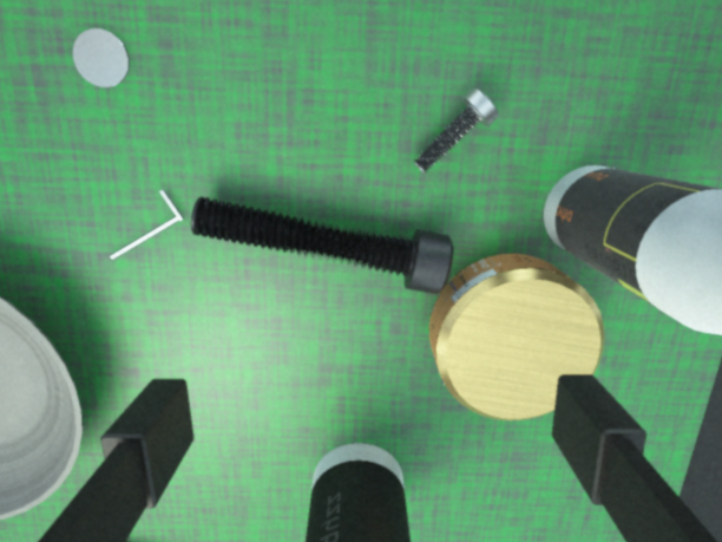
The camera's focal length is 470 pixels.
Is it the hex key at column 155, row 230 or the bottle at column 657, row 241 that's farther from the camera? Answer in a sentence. Of the hex key at column 155, row 230 and the bottle at column 657, row 241, the one with the larger depth is the hex key.
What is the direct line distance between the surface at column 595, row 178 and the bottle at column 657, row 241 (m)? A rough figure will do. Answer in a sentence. Between the surface at column 595, row 178 and the bottle at column 657, row 241, the distance is 0.07 m.
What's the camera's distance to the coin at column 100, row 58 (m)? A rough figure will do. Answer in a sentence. The coin at column 100, row 58 appears at a camera distance of 0.22 m.
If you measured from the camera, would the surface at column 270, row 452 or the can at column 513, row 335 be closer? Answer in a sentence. In the comparison between the surface at column 270, row 452 and the can at column 513, row 335, the closer to the camera is the can at column 513, row 335.
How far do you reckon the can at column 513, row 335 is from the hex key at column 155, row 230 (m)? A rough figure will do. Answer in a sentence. The can at column 513, row 335 and the hex key at column 155, row 230 sit about 0.19 m from each other.
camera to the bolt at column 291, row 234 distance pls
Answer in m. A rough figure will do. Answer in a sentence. The z-distance from the camera to the bolt at column 291, row 234 is 0.23 m.
